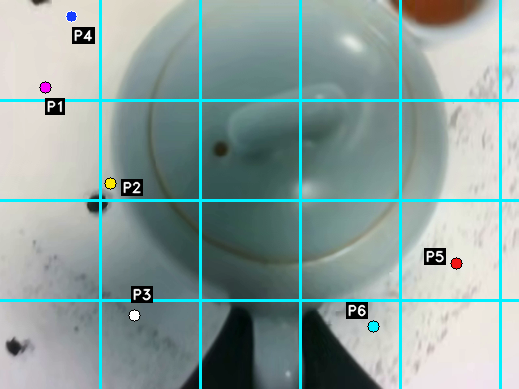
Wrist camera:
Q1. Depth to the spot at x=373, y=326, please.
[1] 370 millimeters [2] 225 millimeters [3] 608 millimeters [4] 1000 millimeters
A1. [2]

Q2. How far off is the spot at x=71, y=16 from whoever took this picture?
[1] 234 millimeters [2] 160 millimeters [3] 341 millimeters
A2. [1]

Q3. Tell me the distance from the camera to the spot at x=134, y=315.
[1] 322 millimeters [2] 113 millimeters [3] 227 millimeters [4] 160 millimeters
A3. [3]

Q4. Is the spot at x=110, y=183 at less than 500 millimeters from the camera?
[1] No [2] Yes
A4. [2]

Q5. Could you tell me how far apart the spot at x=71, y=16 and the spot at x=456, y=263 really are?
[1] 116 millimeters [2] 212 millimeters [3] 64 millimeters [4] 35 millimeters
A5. [2]

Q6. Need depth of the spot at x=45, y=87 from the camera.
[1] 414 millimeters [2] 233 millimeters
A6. [2]

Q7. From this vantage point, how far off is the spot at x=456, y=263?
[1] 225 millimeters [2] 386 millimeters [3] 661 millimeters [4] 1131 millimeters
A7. [1]

